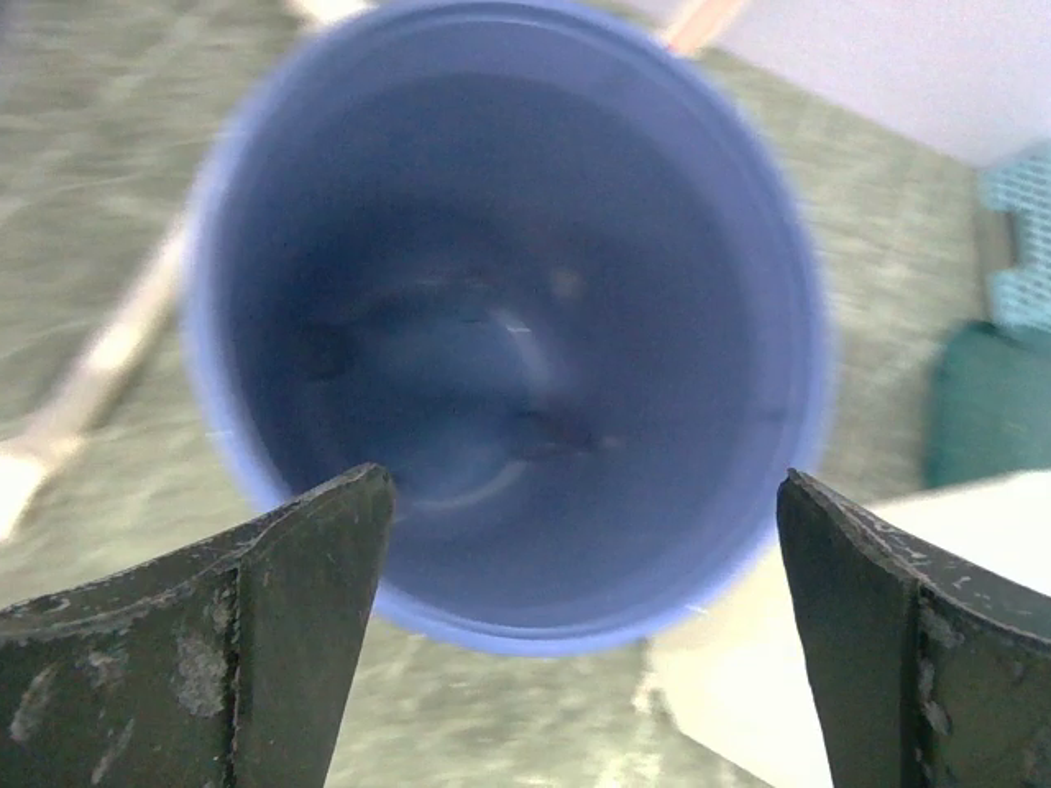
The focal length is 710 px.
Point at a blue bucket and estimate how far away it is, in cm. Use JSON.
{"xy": [508, 307], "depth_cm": 48.9}
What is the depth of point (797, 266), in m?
0.313
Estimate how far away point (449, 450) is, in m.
0.486
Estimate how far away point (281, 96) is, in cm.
23.2
